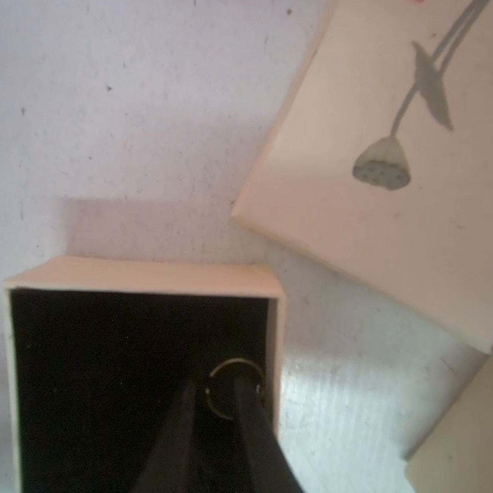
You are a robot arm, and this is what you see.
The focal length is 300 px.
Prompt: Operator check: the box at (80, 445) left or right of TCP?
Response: That's left.

